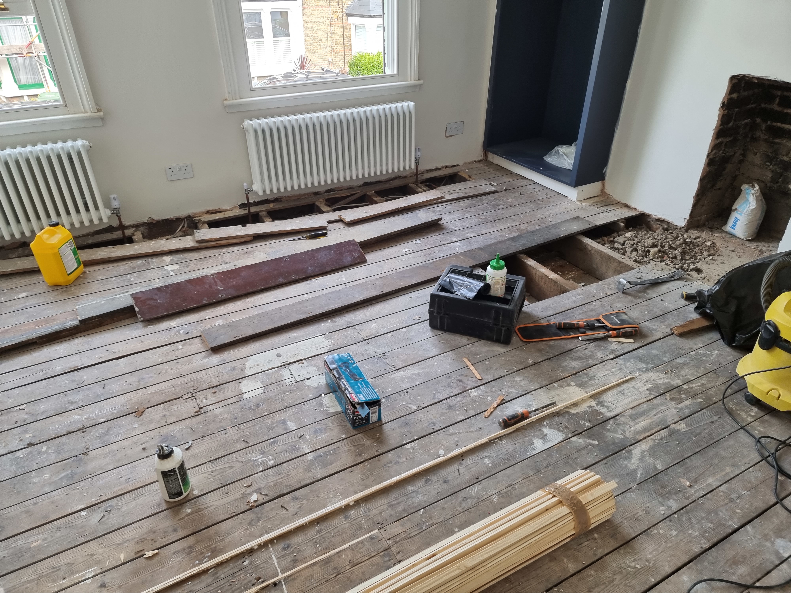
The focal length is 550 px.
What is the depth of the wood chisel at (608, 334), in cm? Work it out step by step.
Endpoints: (578, 338), (632, 338)
Real span ≈ 22.9 cm
Span in the image = 632 − 578 = 54 px
Distance from the camera = focal length × real span ÷ span in the image = 550 × 22.9 ÷ 54 = 233.2 cm
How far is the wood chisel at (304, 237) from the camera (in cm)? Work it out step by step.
Endpoints: (285, 239), (327, 233)
Real span ≈ 24.3 cm
Span in the image = √((327 − 285)² + (239 − 233)²) = 42 px
Distance from the camera = focal length × real span ÷ span in the image = 550 × 24.3 ÷ 42 = 318.2 cm
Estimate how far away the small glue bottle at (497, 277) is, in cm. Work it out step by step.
Endpoints: (498, 253), (494, 296)
Real span ≈ 18.5 cm
Span in the image = √((498 − 494)² + (296 − 253)²) = 43 px
Distance from the camera = focal length × real span ÷ span in the image = 550 × 18.5 ÷ 43 = 236.6 cm
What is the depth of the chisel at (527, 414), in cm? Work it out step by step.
Endpoints: (498, 424), (556, 401)
Real span ≈ 22.1 cm
Span in the image = √((556 − 498)² + (424 − 401)²) = 62 px
Distance from the camera = focal length × real span ÷ span in the image = 550 × 22.1 ÷ 62 = 196.0 cm
